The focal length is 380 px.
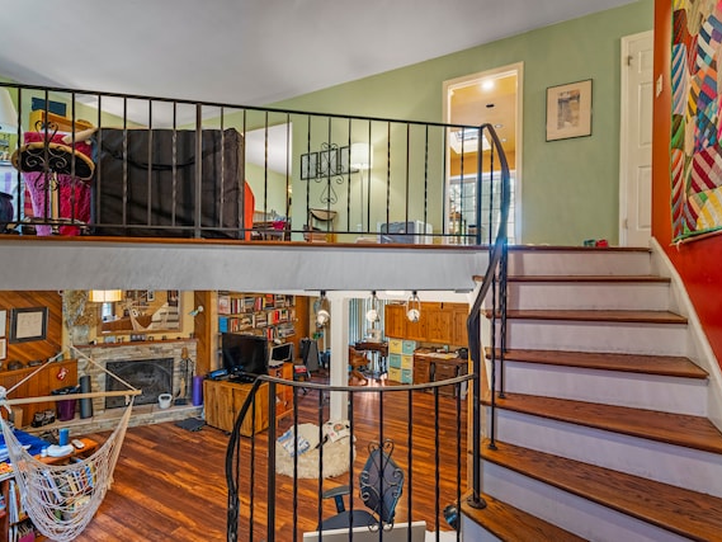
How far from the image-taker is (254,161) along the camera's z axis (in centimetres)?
827

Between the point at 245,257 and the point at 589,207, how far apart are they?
3.41 meters

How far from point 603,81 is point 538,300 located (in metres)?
2.85

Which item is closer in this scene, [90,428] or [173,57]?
[173,57]

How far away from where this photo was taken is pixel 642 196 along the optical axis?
3.55 meters

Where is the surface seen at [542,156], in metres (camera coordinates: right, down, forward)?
(1.95, -1.23, 4.04)

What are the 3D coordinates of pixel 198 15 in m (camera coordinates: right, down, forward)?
(-1.66, -2.61, 3.88)

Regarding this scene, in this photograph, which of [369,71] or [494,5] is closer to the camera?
[494,5]

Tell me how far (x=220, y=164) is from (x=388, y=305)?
6.44 meters

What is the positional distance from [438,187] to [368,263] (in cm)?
257

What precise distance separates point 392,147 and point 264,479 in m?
4.41

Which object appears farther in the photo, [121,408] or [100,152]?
[121,408]

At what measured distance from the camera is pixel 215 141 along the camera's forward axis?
2489mm

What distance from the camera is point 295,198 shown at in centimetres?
603

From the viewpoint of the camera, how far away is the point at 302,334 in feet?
31.5

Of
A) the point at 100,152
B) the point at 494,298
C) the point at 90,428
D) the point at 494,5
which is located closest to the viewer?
the point at 494,298

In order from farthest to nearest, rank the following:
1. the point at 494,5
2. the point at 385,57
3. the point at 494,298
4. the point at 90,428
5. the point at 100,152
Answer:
the point at 90,428
the point at 385,57
the point at 494,5
the point at 100,152
the point at 494,298

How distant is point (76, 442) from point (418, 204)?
485 centimetres

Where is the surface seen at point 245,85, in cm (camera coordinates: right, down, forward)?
(-166, -266, 543)

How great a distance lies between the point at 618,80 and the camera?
12.0 feet

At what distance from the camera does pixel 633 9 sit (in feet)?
11.6

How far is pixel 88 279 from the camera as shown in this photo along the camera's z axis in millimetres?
2138

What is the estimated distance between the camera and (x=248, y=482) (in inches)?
172
